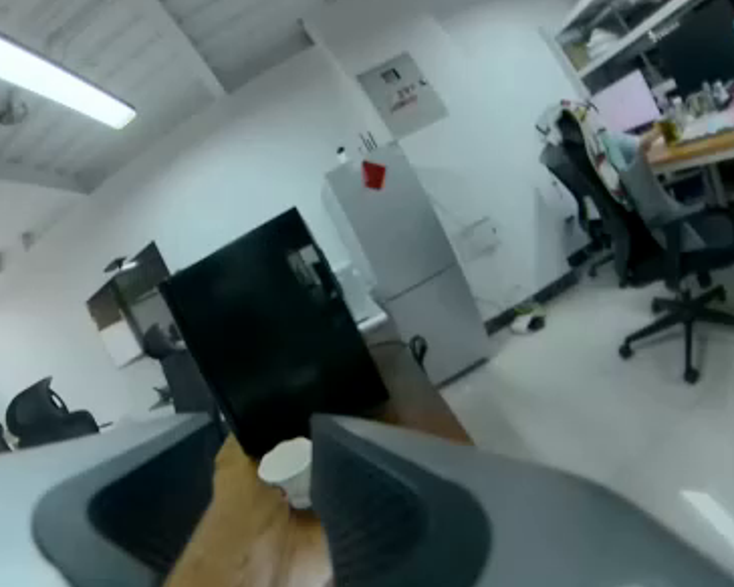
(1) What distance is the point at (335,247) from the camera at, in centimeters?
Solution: 229.8 centimeters
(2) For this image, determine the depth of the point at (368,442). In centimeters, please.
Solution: 8.5 centimeters
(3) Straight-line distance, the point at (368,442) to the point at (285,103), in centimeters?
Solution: 264.5 centimeters
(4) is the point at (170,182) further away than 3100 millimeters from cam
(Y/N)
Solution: N
